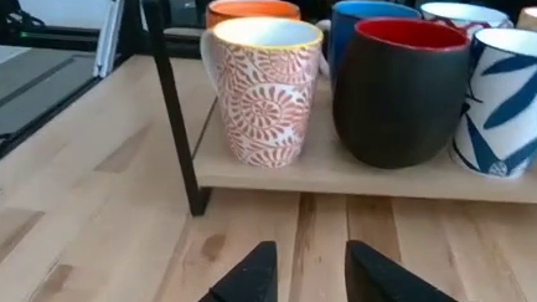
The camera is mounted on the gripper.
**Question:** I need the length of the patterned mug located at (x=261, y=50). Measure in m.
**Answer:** 0.119

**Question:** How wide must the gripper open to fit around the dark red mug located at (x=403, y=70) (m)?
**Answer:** 0.098

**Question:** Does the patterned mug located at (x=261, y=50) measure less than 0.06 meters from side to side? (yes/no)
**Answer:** No

